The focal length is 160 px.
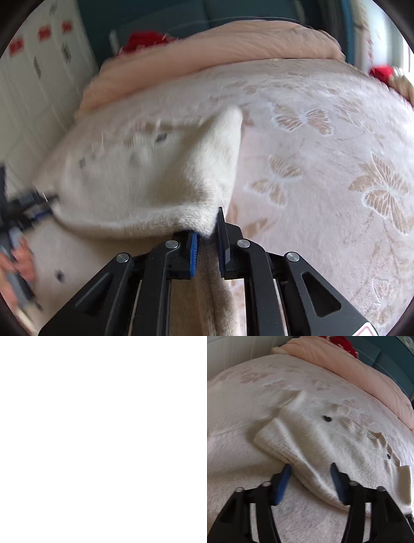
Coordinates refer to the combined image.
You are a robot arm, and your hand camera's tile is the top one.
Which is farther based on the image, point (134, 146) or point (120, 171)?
point (134, 146)

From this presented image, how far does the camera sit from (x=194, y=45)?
1.816 ft

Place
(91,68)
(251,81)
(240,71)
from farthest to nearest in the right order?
(91,68) > (240,71) > (251,81)

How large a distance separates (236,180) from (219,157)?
1.29 inches

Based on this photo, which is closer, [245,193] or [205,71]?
[245,193]

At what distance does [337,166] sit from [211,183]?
0.161 metres

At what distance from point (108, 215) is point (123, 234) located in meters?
0.071

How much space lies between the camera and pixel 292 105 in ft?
0.865

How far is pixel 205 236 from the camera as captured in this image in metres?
0.097

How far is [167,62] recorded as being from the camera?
0.562 meters

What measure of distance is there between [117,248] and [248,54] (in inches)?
33.27

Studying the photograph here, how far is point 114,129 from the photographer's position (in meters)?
0.366

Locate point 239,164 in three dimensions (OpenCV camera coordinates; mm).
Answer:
(37, -12, 191)

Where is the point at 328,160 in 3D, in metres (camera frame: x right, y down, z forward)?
(0.152, -0.017, 0.163)

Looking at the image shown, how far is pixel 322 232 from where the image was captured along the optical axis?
11.3 centimetres

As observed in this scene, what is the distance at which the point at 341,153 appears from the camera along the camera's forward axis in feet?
0.542

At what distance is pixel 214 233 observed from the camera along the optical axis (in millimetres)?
100

